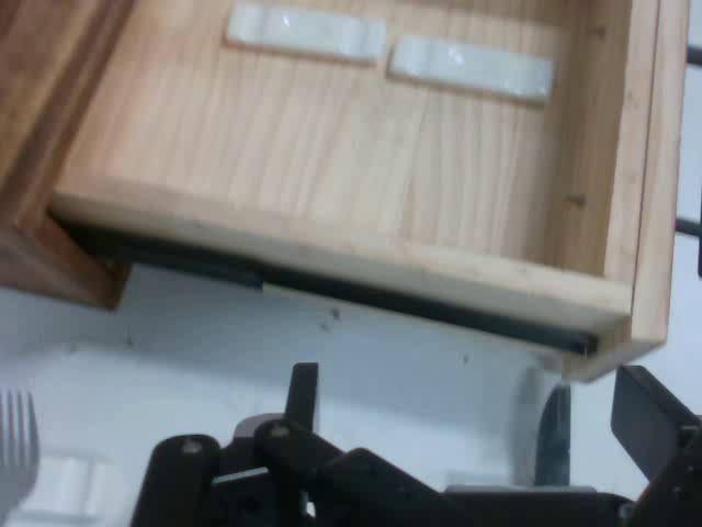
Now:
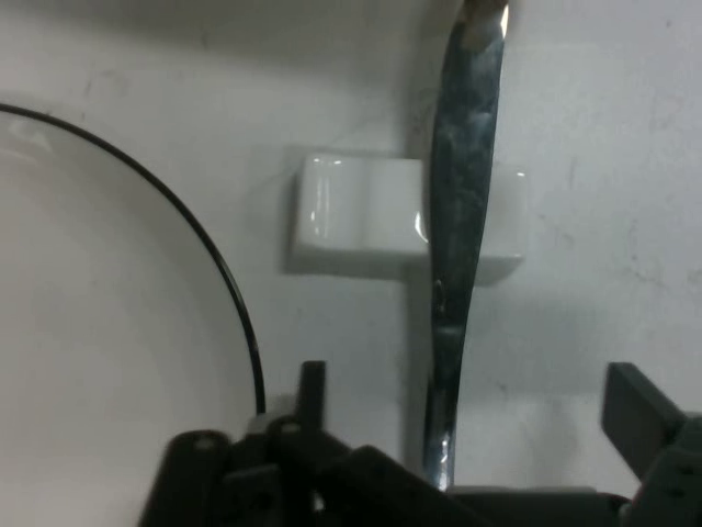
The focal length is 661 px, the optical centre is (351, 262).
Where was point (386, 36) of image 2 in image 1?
[507, 405]
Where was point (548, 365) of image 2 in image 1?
out of view
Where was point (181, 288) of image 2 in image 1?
out of view
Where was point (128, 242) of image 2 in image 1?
out of view
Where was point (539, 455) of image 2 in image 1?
out of view
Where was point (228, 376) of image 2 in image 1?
out of view
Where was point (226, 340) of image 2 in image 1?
out of view
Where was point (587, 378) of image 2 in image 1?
out of view
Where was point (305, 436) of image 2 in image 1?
on the gripper
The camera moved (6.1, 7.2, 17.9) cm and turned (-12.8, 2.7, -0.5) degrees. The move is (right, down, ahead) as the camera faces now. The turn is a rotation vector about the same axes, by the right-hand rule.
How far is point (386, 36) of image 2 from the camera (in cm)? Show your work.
In image 1: (507, 405)
Lens distortion: small
With the camera's turn undone = (507, 405) rotated by (12.8, -2.7, 0.5) degrees = (471, 256)
Shift in y = 256 - 36 = 220 px
Pixels from centre = 256 - 262 = -6 px
Depth = (focal length * move down - pixels from centre * move ahead) / shift = (661 * 7.2 - (-6) * 17.9) / 220 = (4759.2 - (-107.4)) / 220 = 4866.6 / 220 = 22.1 cm
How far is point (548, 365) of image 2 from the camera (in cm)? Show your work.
In image 1: out of view, so can't triangulate
Depth by eye ≈ 21.0 cm
